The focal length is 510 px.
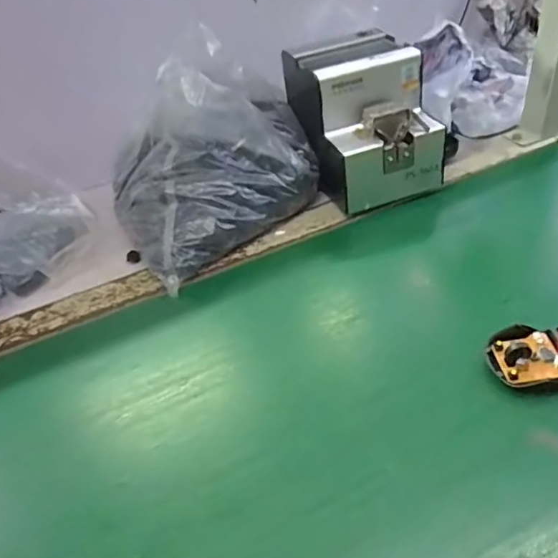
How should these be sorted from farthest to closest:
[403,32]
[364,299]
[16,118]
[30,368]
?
1. [403,32]
2. [364,299]
3. [16,118]
4. [30,368]

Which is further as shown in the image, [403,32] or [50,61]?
[403,32]

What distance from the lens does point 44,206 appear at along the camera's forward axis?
1.786 ft

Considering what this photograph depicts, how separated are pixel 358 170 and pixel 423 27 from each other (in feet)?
1.290

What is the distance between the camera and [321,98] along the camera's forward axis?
548mm

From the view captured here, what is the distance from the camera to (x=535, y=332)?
0.409m

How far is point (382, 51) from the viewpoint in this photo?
59.0 centimetres

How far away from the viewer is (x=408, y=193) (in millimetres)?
587

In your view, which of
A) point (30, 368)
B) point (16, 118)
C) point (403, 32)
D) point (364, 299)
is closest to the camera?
point (30, 368)

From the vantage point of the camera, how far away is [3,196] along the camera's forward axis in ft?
1.815

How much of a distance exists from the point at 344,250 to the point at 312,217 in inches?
2.12

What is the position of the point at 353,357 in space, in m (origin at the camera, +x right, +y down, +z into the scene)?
(0.094, 0.099, 0.634)

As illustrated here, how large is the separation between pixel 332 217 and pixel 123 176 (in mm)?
246

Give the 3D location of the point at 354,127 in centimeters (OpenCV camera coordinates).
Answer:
(8.4, -17.0, 56.5)

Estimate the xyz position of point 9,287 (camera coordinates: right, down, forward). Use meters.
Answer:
(-0.291, 0.009, 0.559)

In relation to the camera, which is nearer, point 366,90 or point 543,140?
point 366,90

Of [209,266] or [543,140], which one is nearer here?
[209,266]

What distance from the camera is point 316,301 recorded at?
59.2cm

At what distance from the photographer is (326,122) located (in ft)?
1.850

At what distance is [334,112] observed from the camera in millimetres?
560

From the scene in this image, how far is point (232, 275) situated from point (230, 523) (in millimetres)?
326

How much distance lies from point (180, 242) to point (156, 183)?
0.088 m

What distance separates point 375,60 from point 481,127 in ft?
0.552
